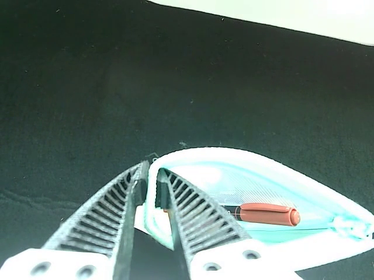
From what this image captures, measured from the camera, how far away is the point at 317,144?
0.272 metres

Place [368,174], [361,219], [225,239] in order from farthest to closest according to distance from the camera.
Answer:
[368,174]
[361,219]
[225,239]

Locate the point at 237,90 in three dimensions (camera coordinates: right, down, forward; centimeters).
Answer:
(6.2, -5.1, 29.0)

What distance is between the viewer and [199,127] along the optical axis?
287mm

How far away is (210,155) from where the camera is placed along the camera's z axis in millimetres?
150

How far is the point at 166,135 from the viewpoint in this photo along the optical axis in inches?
11.37

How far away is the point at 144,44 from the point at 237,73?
11.4cm

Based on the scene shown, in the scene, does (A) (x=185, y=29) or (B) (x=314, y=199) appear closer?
(B) (x=314, y=199)

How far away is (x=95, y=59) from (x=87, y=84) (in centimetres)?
3.2

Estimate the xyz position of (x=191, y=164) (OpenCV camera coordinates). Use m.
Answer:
(0.006, 0.016, 0.152)

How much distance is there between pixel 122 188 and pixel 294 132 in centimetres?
21.7

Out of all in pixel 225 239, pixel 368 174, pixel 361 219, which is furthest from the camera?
pixel 368 174

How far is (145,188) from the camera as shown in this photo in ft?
0.416

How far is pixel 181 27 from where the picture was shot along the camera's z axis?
1.014ft

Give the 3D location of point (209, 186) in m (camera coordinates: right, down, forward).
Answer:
(0.018, 0.030, 0.162)

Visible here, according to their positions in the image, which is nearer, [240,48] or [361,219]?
[361,219]

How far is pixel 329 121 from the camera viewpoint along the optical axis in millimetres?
275

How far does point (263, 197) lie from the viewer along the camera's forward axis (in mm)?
165

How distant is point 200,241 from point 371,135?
263 mm

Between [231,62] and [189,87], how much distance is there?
5.4 cm

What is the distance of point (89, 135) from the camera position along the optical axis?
298 mm

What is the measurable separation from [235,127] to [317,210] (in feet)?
0.446

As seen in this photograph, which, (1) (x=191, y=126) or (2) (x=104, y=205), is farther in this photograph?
(1) (x=191, y=126)
